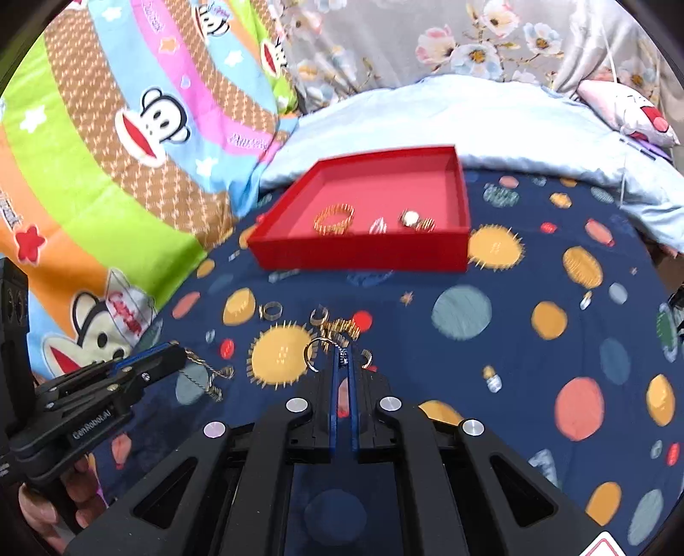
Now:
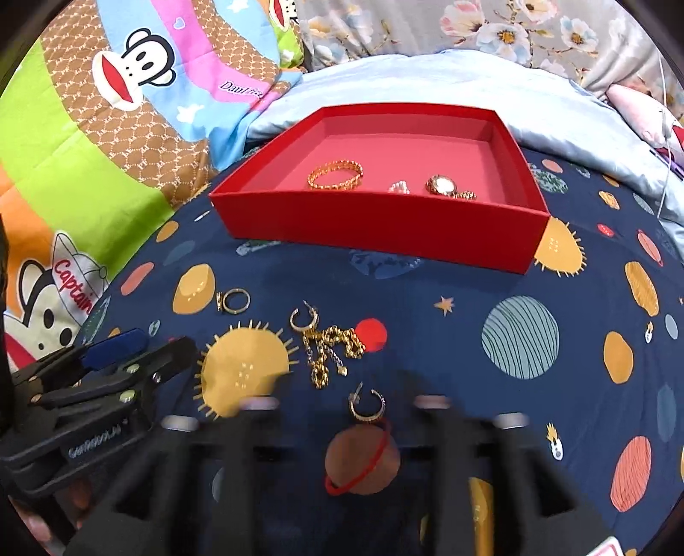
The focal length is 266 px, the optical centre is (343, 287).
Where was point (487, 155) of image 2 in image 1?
[451, 183]
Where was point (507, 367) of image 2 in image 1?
[450, 332]
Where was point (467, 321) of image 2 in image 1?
[422, 306]
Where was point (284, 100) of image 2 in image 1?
[286, 150]
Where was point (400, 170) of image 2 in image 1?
[381, 207]
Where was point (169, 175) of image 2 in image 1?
[199, 223]
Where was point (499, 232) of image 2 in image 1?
[437, 247]
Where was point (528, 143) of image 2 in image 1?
[488, 166]
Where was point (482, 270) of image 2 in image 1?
[434, 273]
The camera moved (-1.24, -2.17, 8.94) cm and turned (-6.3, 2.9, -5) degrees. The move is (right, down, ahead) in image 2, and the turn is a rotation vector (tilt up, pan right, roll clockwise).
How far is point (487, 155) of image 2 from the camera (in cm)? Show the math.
Same point in image 1: (451, 183)
Lens distortion: too large to triangulate
Depth by eye ≈ 24.9 cm
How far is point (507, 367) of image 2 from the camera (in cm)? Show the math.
Same point in image 1: (450, 332)
Lens distortion: too large to triangulate
Depth by eye ≈ 11.5 cm
